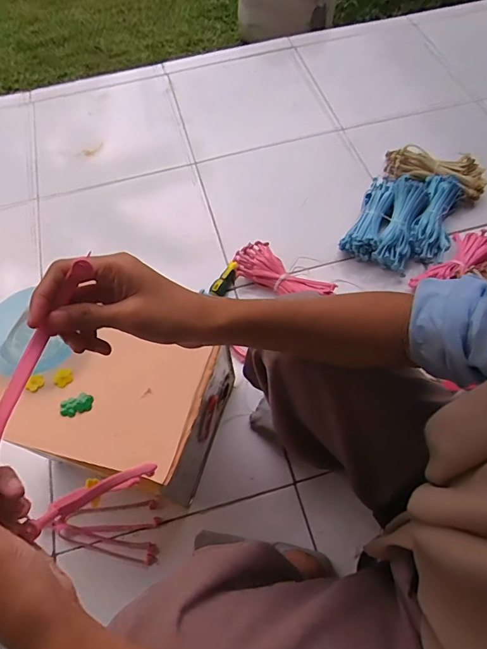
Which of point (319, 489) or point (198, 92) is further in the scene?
point (198, 92)

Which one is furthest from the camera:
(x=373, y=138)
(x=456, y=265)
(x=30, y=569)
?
(x=373, y=138)

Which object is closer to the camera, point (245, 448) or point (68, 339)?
point (68, 339)

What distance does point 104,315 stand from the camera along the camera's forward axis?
11.16 inches

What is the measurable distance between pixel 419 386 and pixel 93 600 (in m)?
0.62

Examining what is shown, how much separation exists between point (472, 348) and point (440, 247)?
0.62 m

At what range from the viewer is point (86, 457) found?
0.50 metres

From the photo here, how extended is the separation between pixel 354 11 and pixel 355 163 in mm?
1181

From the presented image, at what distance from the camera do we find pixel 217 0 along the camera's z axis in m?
1.82

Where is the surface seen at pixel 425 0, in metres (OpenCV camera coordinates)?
(0.739, -1.313, 1.725)

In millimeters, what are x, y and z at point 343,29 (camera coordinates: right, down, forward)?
(287, -849, 1226)

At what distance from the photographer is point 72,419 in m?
0.52

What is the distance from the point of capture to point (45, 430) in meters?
0.51

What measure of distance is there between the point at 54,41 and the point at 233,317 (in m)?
1.96

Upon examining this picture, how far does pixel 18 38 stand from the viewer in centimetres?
172.1

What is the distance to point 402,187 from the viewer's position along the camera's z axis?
0.89 meters

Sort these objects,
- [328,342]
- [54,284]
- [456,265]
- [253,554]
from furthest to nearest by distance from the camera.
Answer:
[456,265], [253,554], [328,342], [54,284]

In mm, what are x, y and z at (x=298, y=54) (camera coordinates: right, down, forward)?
(161, -797, 1256)

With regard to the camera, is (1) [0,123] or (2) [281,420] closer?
(2) [281,420]

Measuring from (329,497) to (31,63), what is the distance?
6.200ft

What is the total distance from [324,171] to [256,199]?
0.652ft

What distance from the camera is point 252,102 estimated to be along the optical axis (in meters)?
1.25

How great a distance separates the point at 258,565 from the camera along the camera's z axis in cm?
40.4
